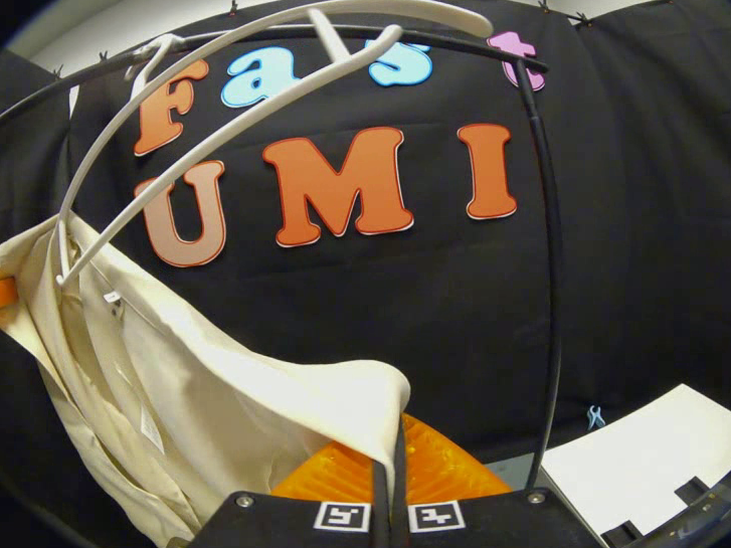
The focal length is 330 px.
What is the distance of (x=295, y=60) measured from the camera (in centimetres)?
78.4

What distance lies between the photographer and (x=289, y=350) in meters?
0.887

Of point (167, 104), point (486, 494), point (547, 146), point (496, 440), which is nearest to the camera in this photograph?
point (486, 494)

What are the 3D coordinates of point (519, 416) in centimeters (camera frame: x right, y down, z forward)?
(53.8, 58.1, 95.0)

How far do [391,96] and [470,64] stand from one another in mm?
317

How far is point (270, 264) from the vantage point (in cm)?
85.0

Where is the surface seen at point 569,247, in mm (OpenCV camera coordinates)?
(644, -94, 873)

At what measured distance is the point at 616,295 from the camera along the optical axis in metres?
0.896

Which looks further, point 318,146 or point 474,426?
point 474,426

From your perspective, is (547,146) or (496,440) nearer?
(547,146)

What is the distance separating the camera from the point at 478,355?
35.47 inches

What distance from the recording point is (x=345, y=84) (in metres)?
0.793

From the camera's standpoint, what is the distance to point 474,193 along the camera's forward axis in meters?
0.835

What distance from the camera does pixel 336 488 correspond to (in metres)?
0.080

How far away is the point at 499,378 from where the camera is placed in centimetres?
91.7

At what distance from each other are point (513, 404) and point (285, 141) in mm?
1178

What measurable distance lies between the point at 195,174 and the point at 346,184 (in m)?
0.445

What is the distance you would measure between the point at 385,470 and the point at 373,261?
0.772 metres

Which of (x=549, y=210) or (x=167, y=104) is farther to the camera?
(x=167, y=104)

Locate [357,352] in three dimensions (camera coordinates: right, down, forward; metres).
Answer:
(-0.024, 0.253, 0.894)

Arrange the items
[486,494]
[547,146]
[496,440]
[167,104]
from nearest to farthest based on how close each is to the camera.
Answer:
[486,494]
[547,146]
[167,104]
[496,440]

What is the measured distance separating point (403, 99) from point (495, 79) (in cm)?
33.5

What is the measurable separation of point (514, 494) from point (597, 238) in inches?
43.66
